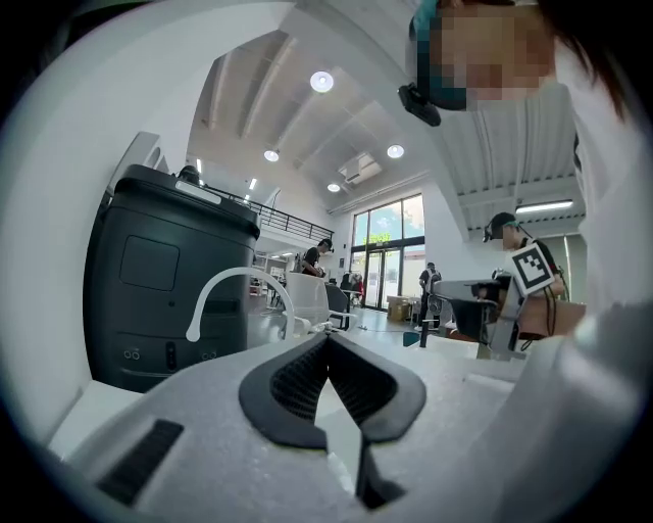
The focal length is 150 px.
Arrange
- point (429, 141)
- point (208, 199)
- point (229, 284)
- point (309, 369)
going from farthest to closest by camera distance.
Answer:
point (429, 141) → point (229, 284) → point (208, 199) → point (309, 369)

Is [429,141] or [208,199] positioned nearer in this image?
[208,199]

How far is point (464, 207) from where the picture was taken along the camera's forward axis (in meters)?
2.23

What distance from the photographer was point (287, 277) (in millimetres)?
1201

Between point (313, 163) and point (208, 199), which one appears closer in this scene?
point (208, 199)

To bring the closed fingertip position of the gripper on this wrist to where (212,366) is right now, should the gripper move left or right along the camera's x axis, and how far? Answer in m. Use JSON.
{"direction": "left", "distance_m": 0.064}

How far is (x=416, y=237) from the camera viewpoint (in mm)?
4573

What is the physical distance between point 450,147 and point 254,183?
225.27 inches

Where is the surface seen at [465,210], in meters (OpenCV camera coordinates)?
(2.866, -0.956, 2.452)

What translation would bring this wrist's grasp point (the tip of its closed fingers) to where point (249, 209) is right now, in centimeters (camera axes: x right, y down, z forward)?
(-24.9, -20.4, 33.8)

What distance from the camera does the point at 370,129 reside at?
3589 millimetres

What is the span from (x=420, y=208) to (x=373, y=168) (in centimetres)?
215.8

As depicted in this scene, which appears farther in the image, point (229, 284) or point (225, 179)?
point (225, 179)

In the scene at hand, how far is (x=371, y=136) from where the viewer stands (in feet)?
12.55

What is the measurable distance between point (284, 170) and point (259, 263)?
12.024ft

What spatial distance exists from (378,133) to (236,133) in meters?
4.56

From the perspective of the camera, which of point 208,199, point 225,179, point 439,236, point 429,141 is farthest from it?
point 225,179

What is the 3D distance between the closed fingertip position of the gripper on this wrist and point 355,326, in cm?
365.1

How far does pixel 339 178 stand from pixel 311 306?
583.8 cm

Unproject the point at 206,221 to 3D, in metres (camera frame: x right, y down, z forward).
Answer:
(-0.356, -0.109, 0.388)

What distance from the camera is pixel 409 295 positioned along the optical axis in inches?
177.48

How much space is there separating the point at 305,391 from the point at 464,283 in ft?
0.84

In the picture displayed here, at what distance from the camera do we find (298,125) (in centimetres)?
382.0

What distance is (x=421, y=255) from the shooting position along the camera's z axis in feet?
14.54

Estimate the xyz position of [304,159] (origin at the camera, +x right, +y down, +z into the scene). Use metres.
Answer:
(-0.789, -3.632, 5.156)

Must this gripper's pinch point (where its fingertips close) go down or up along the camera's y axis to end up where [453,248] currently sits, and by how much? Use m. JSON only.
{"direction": "up", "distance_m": 0.292}

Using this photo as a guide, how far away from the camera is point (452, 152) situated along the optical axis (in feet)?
4.65
